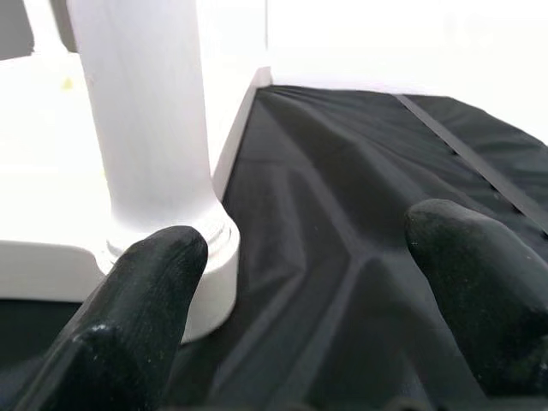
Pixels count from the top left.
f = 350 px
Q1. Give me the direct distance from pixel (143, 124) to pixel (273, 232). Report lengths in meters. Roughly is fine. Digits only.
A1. 0.12

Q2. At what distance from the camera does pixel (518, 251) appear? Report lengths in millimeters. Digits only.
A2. 67

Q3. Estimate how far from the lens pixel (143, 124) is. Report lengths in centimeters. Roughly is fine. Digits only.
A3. 10

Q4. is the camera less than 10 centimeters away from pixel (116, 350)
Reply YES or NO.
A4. YES

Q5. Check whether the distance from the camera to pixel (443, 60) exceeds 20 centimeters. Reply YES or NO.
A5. YES

